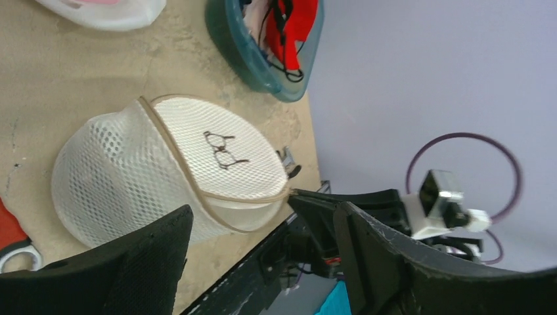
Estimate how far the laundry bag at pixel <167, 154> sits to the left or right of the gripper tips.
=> Left by 3.0 inches
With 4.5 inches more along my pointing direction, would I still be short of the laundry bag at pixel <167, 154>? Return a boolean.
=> False
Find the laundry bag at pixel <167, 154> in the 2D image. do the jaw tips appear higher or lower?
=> Lower
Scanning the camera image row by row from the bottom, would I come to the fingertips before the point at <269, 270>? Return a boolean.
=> False
